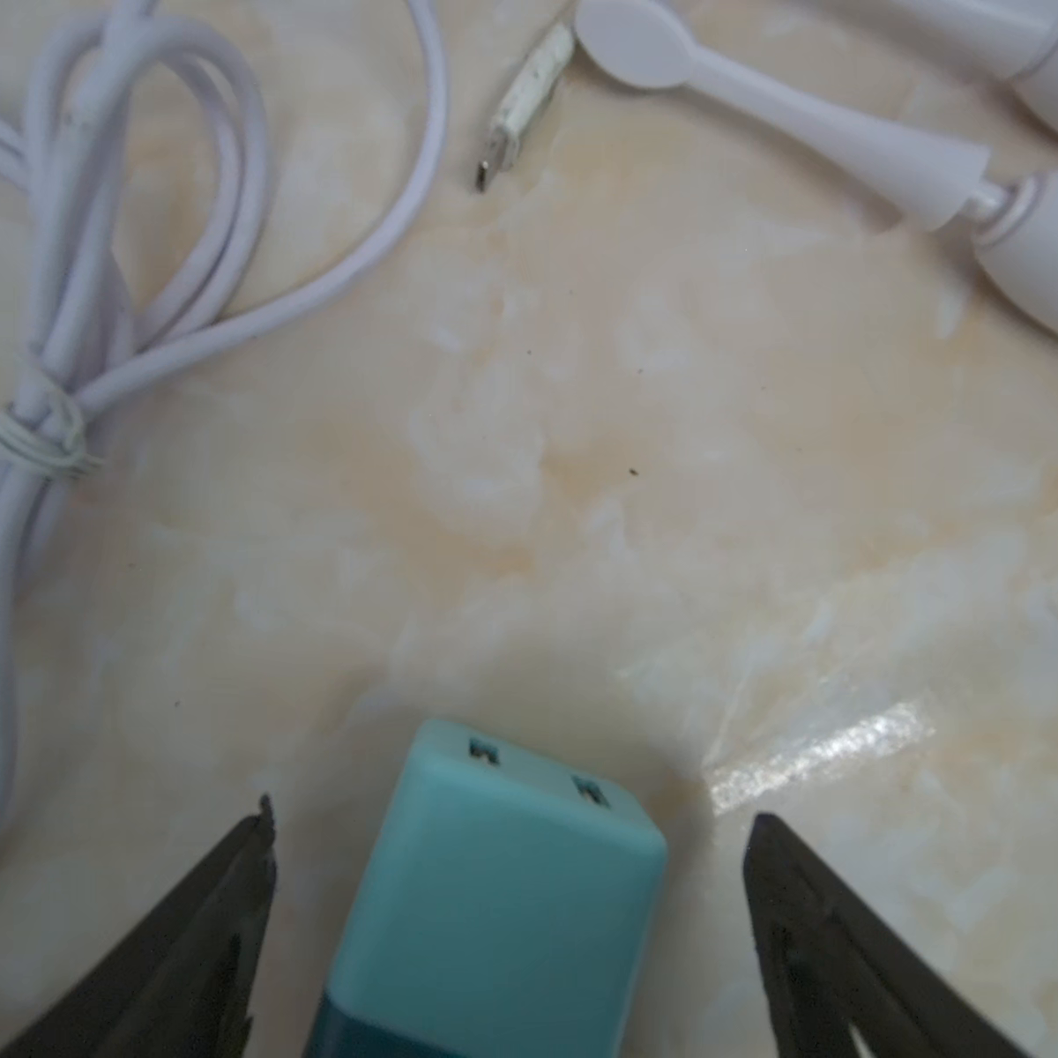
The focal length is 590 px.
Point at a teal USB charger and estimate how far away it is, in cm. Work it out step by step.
Position in the image: (512, 879)
Endpoints: (360, 884), (637, 969)
Apparent size = √((637 - 360)² + (969 - 884)²) = 290 px
Real size ≈ 3.8 cm
Depth = focal length × real size / apparent size = 590 × 3.8 / 290 = 7.7 cm
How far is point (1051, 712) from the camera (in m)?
0.110
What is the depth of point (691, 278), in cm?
11.2
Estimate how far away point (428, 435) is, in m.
0.108
